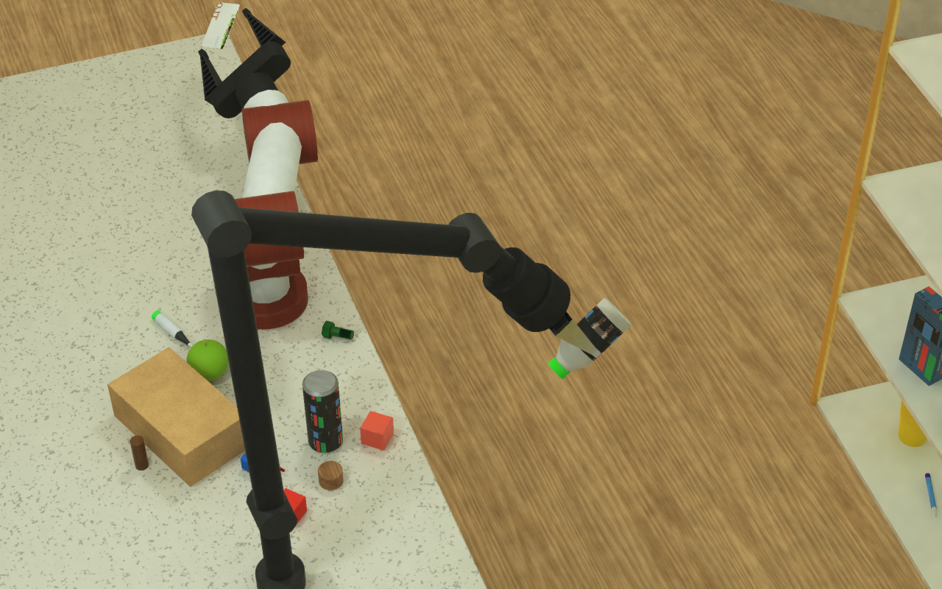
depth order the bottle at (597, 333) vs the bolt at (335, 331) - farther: bolt
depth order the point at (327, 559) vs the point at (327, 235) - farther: point at (327, 559)
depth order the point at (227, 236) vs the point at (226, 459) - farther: point at (226, 459)
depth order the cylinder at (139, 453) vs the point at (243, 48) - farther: point at (243, 48)
